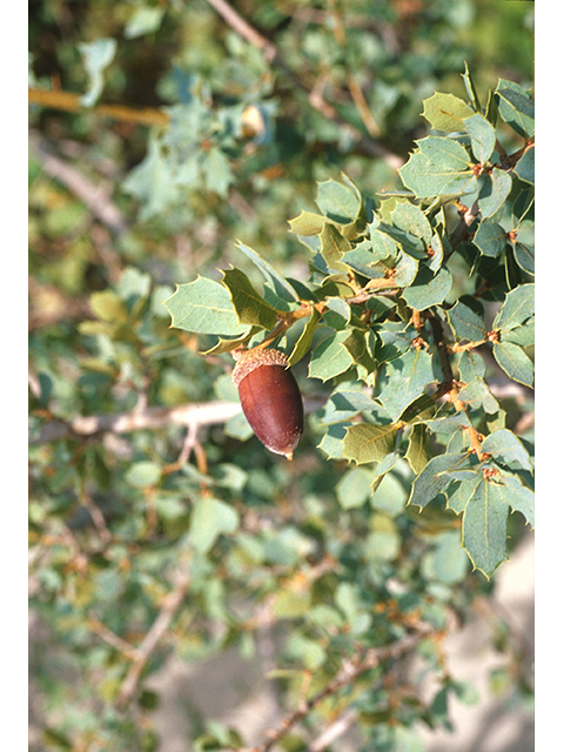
What's the camera's distance to the thin branch at (139, 421)? Give it in mm. Leave out the unit. Answer: 286
Before the grasp: does the spiny-edged leaf at (487, 526) fit within a 20 millimeters grip aperture? Answer: yes
Do you know how wide the acorn at (269, 398) is? Give it in mm. Leave out the unit. Answer: 13
Estimate how far from the lens the spiny-edged leaf at (487, 526) is. Give it in mm. Leave out the unit. Answer: 185
Quick check: width of the thin branch at (139, 421)? Give it in mm. Leave out the unit. Answer: 6
What is the true length of the acorn at (269, 398), not its size in pixels? Give it in mm. Leave out the unit. Answer: 25
How long is it, the spiny-edged leaf at (487, 526)? Give it in mm. Leave out the unit. Answer: 20
